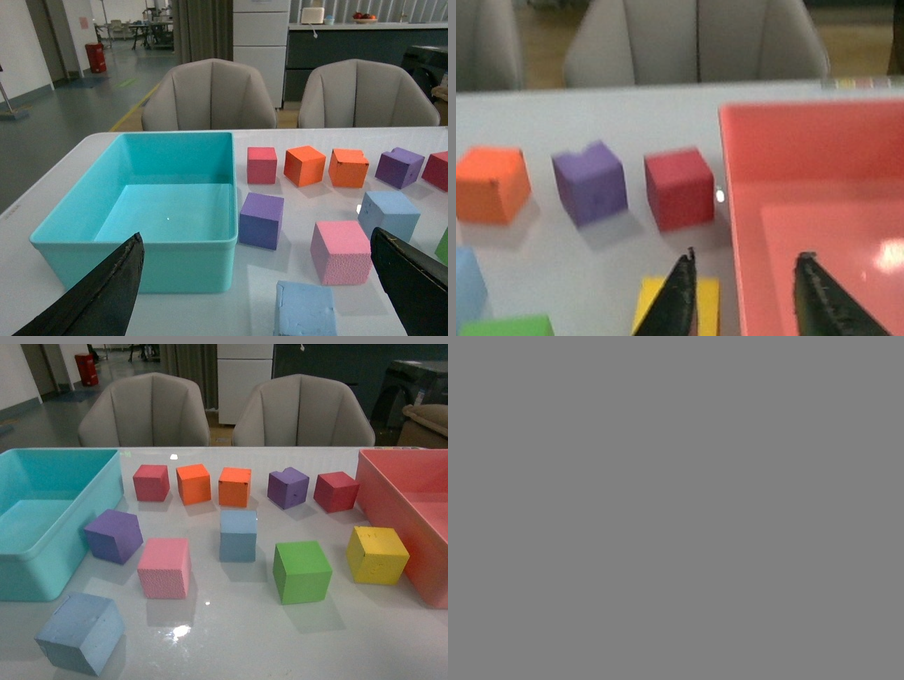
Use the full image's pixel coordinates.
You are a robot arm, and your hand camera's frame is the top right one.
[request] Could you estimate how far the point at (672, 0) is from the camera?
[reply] 39.4 in
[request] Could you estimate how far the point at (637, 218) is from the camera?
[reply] 22.5 in
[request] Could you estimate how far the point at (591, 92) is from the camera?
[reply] 33.1 in
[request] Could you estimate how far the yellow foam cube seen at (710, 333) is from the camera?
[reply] 14.2 in
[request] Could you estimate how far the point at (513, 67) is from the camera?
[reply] 38.5 in
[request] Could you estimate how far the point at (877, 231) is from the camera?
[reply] 21.0 in
